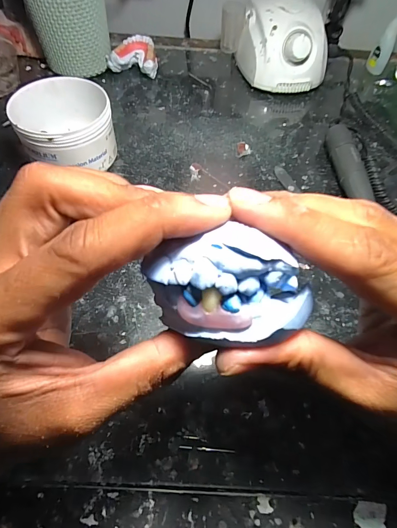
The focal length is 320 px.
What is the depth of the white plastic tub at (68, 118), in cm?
32.5
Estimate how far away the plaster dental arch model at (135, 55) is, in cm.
43.9
